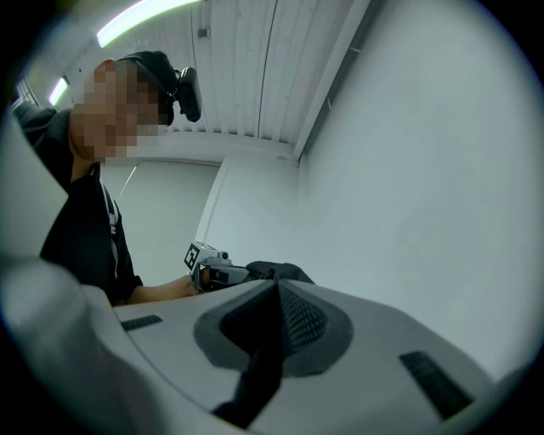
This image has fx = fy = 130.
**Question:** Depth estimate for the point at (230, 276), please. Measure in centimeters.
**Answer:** 22.8

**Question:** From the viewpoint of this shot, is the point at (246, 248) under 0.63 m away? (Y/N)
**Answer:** N

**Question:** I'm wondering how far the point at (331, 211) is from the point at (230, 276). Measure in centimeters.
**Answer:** 77.9

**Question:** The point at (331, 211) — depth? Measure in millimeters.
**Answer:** 836

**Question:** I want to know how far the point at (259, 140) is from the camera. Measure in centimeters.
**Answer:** 156.8

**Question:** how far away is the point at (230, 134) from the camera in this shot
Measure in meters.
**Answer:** 1.530

